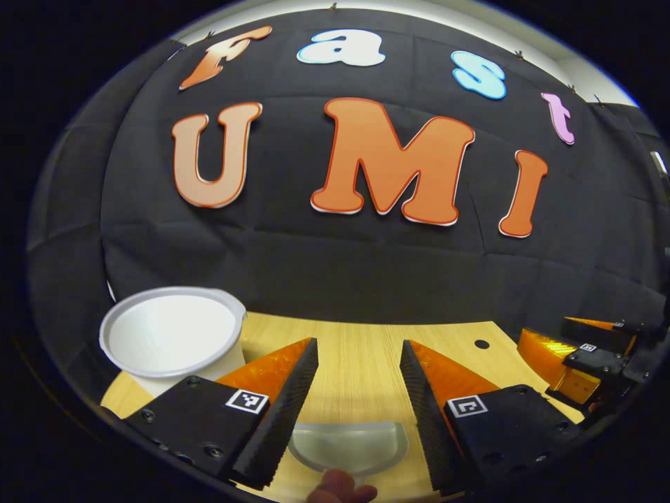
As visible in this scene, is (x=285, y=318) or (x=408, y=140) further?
(x=285, y=318)

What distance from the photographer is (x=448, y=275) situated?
0.35 meters

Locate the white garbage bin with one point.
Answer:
(170, 334)

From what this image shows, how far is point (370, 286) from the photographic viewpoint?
0.36 m

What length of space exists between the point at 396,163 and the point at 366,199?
0.07 metres

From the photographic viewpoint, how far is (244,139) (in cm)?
26.7

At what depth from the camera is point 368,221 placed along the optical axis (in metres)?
0.32

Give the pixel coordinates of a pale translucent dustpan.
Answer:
[348, 448]

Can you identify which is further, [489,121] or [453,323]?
[453,323]

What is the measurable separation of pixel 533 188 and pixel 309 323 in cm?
51.9

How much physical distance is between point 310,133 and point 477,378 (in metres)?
0.33

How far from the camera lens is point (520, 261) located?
0.34 metres

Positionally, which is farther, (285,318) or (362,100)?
(285,318)

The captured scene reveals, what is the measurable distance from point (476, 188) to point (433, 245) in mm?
130

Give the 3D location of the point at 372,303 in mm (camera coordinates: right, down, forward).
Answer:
(64, 103, 376)

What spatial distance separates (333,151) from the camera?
0.28 meters

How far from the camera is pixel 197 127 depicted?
0.833ft

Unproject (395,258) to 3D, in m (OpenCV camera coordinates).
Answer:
(0.094, 0.012, 0.339)

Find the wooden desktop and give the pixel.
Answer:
(360, 371)

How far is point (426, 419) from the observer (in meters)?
0.06
